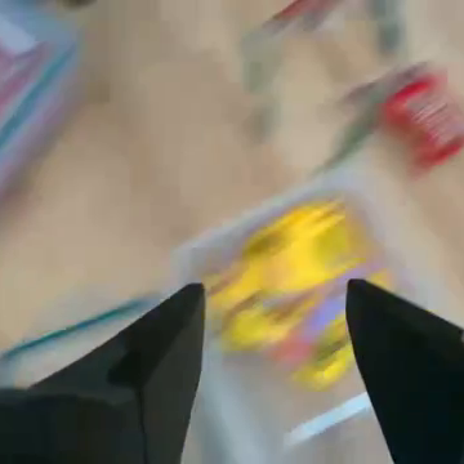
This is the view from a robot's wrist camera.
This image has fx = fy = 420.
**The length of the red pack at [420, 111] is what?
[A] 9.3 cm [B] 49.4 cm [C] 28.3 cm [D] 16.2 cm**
A

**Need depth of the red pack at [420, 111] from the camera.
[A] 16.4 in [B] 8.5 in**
A

